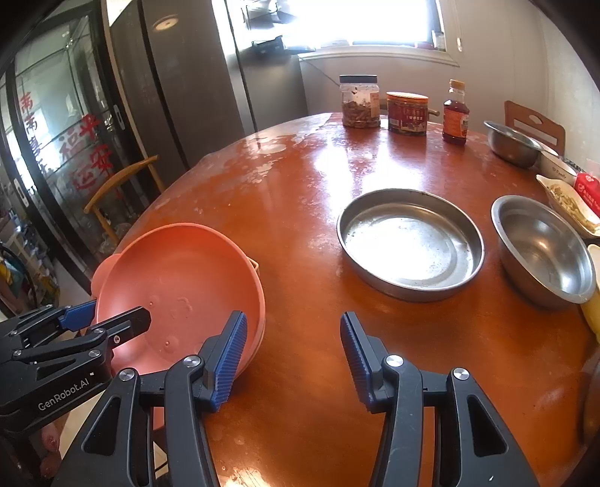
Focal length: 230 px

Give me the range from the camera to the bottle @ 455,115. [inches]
13in
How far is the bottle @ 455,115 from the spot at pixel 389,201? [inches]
14in
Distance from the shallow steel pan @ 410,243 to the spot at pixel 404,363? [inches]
6in
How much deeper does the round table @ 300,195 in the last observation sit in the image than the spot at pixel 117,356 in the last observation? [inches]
6in
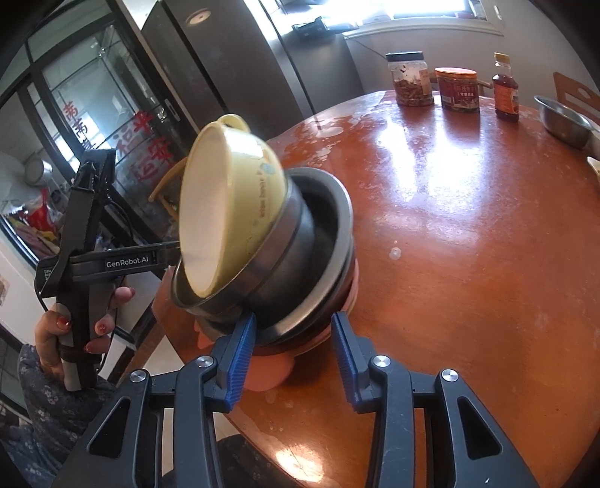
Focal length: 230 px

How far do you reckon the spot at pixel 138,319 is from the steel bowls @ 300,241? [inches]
78in
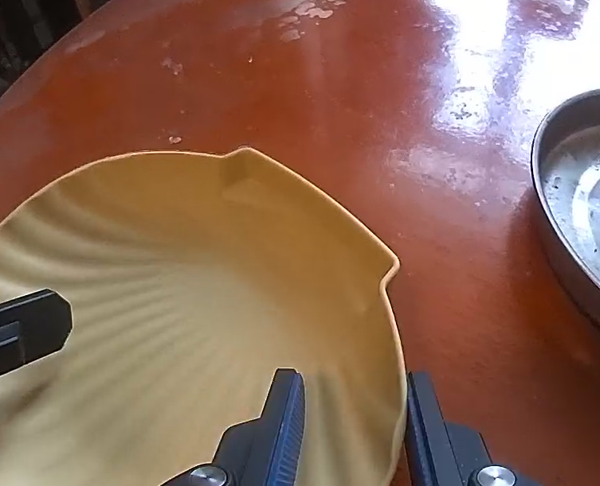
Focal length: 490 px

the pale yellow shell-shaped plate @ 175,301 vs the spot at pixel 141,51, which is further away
the spot at pixel 141,51
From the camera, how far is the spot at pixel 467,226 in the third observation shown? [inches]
7in
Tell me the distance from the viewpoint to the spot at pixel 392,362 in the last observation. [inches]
5in
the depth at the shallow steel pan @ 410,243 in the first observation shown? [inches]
8in
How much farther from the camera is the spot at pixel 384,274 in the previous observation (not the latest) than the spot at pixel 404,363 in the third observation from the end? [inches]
4in
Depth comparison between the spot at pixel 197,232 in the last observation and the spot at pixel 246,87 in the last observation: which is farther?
the spot at pixel 246,87 in the last observation
